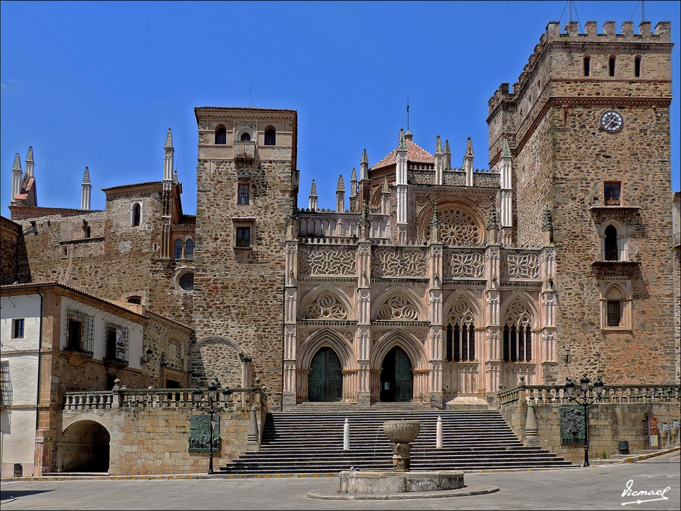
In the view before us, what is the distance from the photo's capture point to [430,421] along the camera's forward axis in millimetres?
37562

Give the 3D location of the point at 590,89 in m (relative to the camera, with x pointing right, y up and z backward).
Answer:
(12.35, 8.21, -43.91)

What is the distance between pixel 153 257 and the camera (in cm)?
5300

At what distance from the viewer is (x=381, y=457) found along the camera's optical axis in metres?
33.3

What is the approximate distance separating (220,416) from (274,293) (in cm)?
1020

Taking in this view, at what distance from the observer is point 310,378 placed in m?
42.5

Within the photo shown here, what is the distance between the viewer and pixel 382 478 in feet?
76.1

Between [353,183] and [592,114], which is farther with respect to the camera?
[353,183]

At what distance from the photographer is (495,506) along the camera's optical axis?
19.6m

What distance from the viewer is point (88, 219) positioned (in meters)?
55.8

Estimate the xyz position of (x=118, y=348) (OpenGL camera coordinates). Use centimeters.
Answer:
(-980, -409, -3912)

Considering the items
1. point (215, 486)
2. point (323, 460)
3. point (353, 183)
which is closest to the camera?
point (215, 486)

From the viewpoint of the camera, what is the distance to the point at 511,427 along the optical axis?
121 feet

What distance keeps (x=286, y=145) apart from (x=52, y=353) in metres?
16.3

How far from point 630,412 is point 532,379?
7755 millimetres

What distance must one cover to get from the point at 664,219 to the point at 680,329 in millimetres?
5315

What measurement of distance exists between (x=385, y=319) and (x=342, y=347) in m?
2.49

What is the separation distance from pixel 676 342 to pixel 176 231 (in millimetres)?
28721

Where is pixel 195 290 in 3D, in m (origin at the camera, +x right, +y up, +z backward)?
(-7.11, -1.71, -43.44)

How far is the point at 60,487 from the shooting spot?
93.9 ft

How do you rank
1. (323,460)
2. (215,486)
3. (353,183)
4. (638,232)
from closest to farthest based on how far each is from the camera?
1. (215,486)
2. (323,460)
3. (638,232)
4. (353,183)

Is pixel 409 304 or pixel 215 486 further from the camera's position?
pixel 409 304
